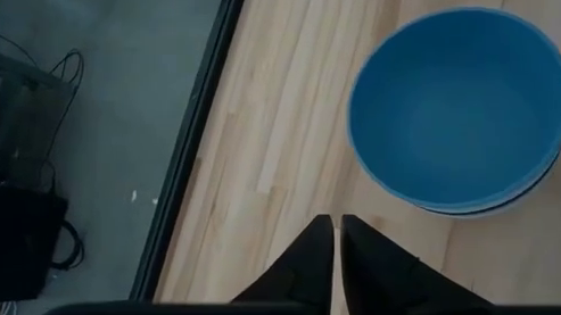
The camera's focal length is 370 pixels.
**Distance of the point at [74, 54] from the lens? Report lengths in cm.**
Somewhere near 264.7 cm.

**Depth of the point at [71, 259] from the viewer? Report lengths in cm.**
Depth: 203.6 cm.

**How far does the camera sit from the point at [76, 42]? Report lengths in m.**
2.676 m.

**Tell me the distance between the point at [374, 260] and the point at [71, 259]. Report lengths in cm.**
Roughly 233.4 cm in a straight line.

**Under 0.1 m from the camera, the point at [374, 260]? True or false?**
True.

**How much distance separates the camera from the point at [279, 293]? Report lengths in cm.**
Approximately 6.1 cm.

